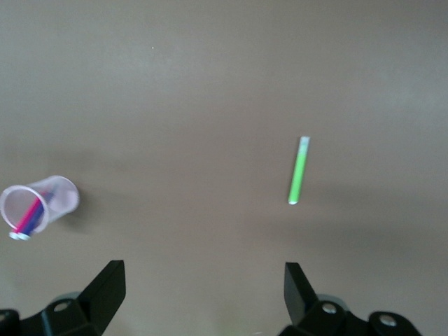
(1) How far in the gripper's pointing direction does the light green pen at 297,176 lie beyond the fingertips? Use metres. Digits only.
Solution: 0.359
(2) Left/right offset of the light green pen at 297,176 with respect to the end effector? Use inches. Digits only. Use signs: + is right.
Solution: 6.0
